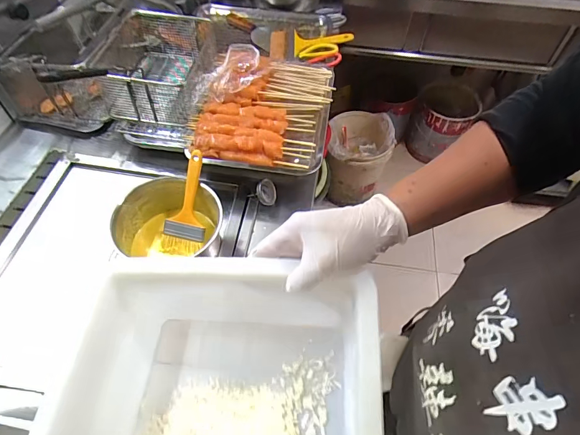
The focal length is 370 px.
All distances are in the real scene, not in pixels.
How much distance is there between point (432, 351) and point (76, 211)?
0.73 meters

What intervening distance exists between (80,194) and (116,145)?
0.571 ft

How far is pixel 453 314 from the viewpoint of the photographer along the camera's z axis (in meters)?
0.32

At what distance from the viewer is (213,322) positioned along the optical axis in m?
0.52

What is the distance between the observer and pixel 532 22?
4.703 feet

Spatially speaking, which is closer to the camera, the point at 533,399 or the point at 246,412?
the point at 533,399

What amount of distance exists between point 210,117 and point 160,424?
0.56 metres

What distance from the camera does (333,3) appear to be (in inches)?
53.58

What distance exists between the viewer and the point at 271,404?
0.45 metres

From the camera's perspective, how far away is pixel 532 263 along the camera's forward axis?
0.819 feet

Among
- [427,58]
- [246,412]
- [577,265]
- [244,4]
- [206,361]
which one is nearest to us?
[577,265]

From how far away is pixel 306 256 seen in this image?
1.237 ft

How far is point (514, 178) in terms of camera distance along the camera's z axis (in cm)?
41.7

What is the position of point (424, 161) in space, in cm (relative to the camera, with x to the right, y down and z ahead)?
(83.8, -35.2, 233.8)

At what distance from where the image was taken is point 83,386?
513 mm

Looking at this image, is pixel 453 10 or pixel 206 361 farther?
pixel 453 10

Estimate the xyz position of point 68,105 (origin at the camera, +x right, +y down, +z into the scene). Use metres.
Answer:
(-0.552, -0.279, 0.935)

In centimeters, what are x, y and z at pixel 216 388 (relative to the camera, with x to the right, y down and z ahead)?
(-9.3, 21.8, 47.6)

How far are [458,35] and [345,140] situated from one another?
71.1 centimetres

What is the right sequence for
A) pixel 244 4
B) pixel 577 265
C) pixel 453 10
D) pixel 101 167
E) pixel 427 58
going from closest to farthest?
pixel 577 265 < pixel 101 167 < pixel 244 4 < pixel 453 10 < pixel 427 58

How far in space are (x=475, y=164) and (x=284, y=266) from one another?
233 millimetres

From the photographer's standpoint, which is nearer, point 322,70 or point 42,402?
point 42,402

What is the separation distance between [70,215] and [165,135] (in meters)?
0.26
